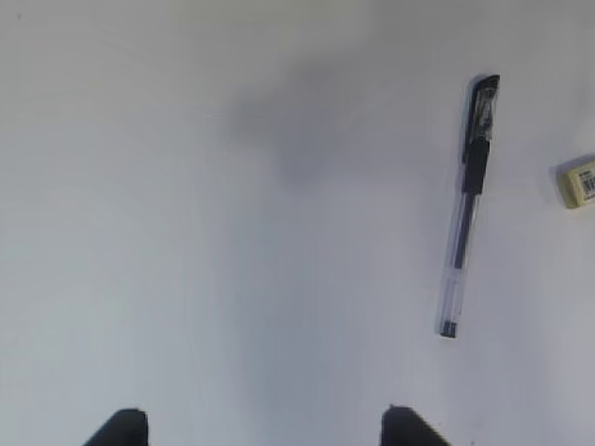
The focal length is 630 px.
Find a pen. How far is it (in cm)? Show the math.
Location: (486, 90)
Edges: (450, 337), (487, 77)
Span in the image = √((487 - 450)² + (337 - 77)²) = 263 px
True span ≈ 14.9 cm
Distance = focal length · true span / span in the image = 630 · 14.9 / 263 = 35.7 cm
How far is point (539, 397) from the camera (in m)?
0.37
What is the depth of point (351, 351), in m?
0.36
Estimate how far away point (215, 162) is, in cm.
34.5
